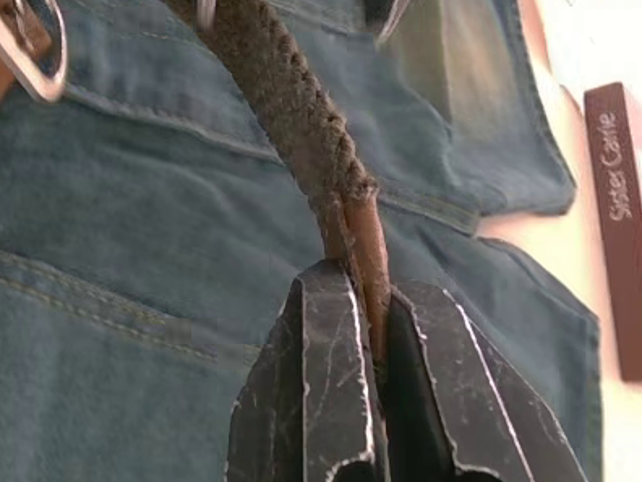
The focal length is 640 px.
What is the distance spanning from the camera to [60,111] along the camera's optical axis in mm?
185

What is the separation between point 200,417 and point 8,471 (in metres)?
0.065

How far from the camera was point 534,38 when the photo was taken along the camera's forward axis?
0.497 m

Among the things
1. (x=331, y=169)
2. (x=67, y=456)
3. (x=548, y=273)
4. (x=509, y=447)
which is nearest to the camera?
(x=509, y=447)

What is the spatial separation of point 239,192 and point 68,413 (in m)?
0.094

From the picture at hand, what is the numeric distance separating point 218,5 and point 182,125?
0.387 feet

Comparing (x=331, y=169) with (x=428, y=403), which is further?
(x=331, y=169)

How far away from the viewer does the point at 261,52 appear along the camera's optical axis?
0.102 metres

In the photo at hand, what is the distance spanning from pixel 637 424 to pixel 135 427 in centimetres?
42.2

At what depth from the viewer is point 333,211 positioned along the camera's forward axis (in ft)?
0.296

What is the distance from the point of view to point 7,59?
0.145m

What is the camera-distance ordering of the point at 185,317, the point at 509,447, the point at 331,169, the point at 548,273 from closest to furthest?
1. the point at 509,447
2. the point at 331,169
3. the point at 185,317
4. the point at 548,273

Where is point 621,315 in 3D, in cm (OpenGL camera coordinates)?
(23.1, -5.7, -49.1)

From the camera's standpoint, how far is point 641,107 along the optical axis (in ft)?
1.856

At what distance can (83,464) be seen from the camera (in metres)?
0.176

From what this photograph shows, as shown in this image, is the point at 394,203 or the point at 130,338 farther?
the point at 394,203

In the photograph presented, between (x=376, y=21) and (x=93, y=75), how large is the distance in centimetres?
11.0

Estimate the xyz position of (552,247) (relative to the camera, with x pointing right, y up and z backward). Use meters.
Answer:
(0.159, -0.004, -0.437)

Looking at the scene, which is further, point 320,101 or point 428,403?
point 320,101

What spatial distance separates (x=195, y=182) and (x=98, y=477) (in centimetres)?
9.6

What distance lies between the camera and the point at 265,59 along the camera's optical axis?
0.102m

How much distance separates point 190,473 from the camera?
20.4cm

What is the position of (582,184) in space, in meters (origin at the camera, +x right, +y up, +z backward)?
(0.211, 0.046, -0.510)
